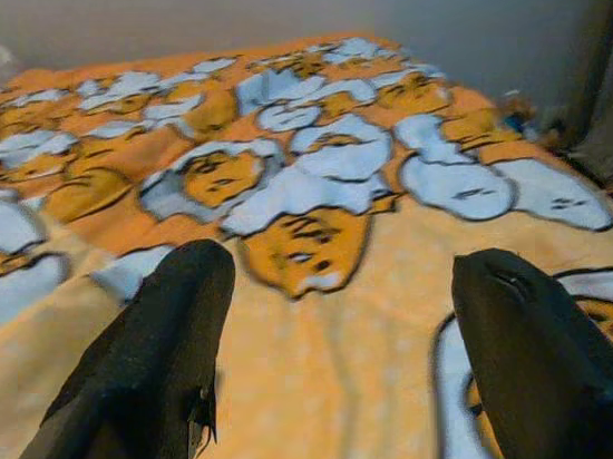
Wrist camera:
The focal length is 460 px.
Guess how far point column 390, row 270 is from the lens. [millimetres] 370
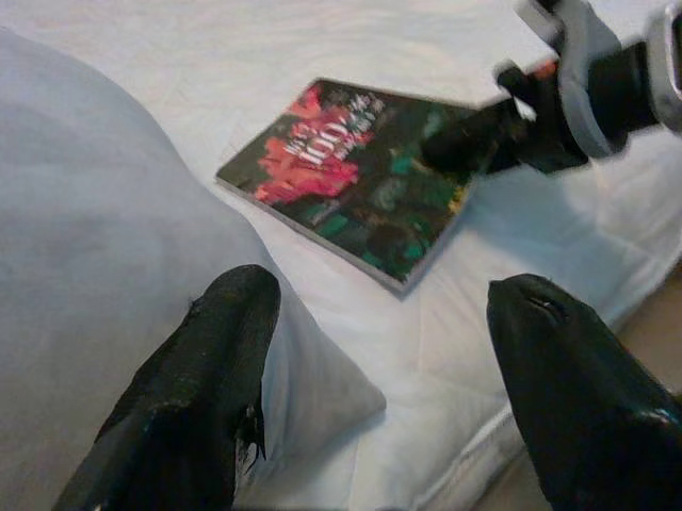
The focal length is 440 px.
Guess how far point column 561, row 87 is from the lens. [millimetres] 231
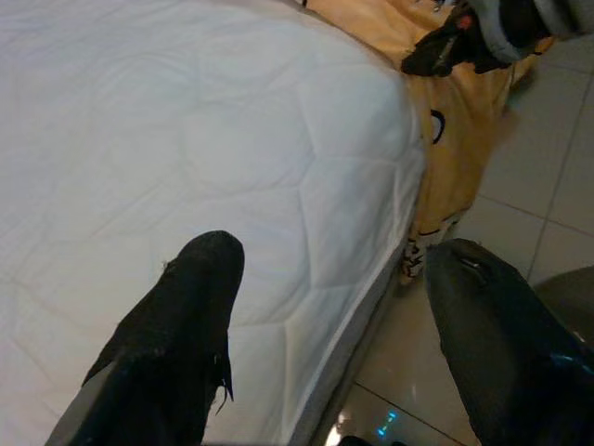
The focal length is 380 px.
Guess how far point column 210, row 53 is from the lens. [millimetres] 405
